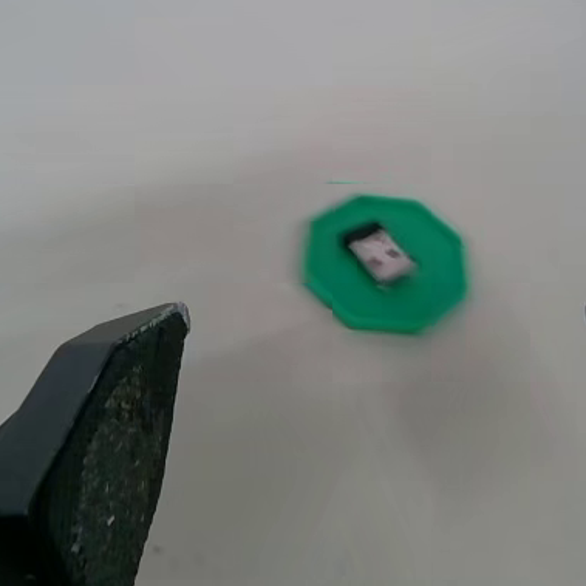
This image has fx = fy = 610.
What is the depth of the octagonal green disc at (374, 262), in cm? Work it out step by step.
Physical size ≈ 4.7 cm
Opposite edges: (304, 256), (466, 271)
Size in the image = √((466 − 304)² + (271 − 256)²) = 163 px
Depth = focal length × physical size / size in the image = 610 × 4.7 / 163 = 17.6 cm
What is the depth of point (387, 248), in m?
0.17
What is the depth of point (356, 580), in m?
0.10
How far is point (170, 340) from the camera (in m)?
0.09
